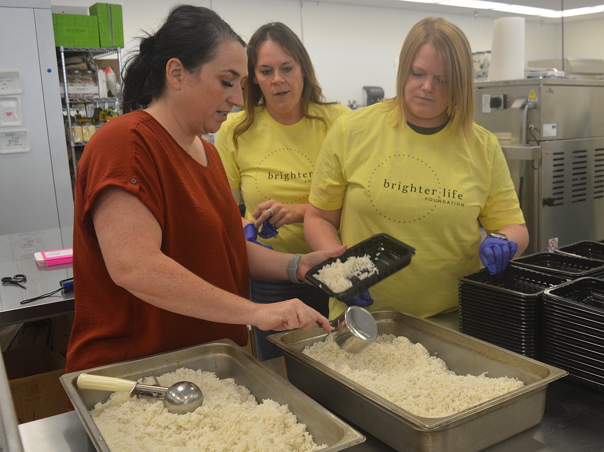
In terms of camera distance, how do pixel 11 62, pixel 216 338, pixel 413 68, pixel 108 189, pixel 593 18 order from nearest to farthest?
1. pixel 108 189
2. pixel 216 338
3. pixel 413 68
4. pixel 11 62
5. pixel 593 18

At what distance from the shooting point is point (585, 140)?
3.21 meters

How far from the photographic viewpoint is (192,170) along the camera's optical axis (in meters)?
1.29

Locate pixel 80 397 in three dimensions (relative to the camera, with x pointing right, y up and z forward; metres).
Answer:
(-0.43, -0.33, 1.08)

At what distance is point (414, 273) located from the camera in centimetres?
165

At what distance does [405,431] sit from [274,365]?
524 millimetres

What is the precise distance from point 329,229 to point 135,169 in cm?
81

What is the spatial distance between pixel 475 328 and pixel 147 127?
94 centimetres

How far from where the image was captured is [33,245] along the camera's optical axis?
9.68 feet

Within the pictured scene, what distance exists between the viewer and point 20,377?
2.52 meters

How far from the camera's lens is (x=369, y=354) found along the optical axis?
1.31 metres

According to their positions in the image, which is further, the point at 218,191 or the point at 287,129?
the point at 287,129

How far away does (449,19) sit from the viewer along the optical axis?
820 cm

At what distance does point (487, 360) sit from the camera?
1.21 metres

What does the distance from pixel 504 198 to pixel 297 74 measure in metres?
0.91

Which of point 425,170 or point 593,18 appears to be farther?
point 593,18

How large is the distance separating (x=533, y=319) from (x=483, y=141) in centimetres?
61

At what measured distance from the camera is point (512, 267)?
60.8 inches

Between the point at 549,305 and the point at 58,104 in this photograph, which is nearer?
the point at 549,305

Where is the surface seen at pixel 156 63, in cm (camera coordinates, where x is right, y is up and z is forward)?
(-33, 37, 126)

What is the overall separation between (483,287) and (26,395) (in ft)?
5.93

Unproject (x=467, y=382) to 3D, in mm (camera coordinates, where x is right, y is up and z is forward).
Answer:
(339, -322, 1137)

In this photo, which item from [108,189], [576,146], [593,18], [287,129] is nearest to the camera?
[108,189]
